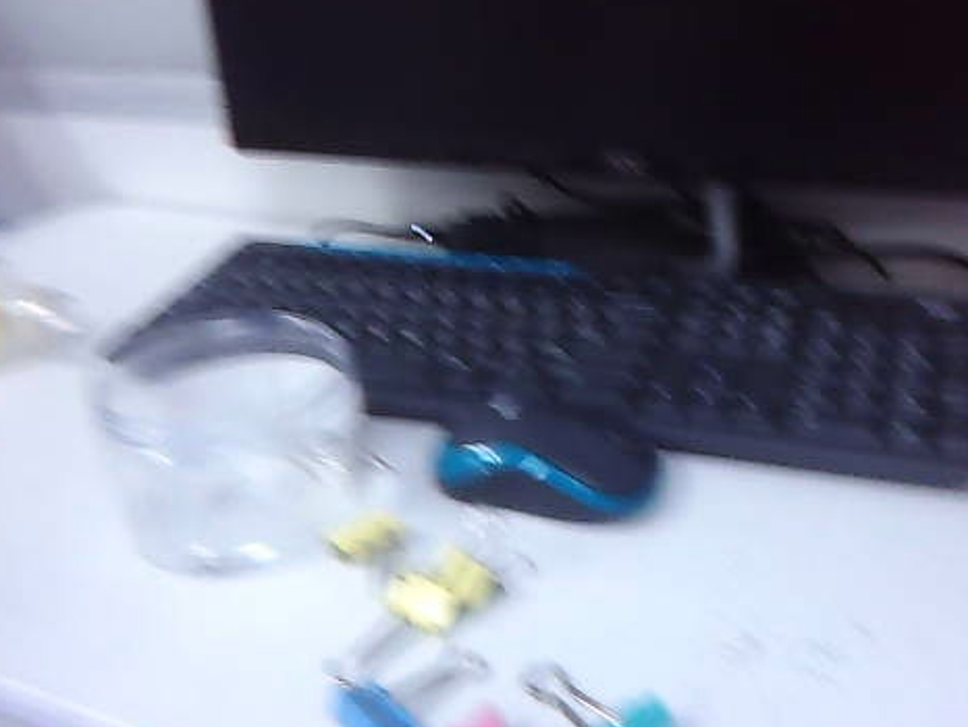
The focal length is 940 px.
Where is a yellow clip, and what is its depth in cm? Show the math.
Location: (418, 599)
Endpoints: (391, 582), (454, 622)
Apparent size = sqrt((454 - 391)^2 + (622 - 582)^2) = 75 px
Real size ≈ 2.8 cm
Distance = focal length * real size / apparent size = 940 * 2.8 / 75 = 35.1 cm
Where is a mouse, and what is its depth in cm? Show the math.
Location: (516, 453)
Endpoints: (445, 441), (657, 479)
Apparent size = sqrt((657 - 445)^2 + (479 - 441)^2) = 215 px
Real size ≈ 8.8 cm
Distance = focal length * real size / apparent size = 940 * 8.8 / 215 = 38.5 cm
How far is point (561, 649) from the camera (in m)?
0.320
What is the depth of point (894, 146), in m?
0.453
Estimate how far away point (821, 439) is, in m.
0.393
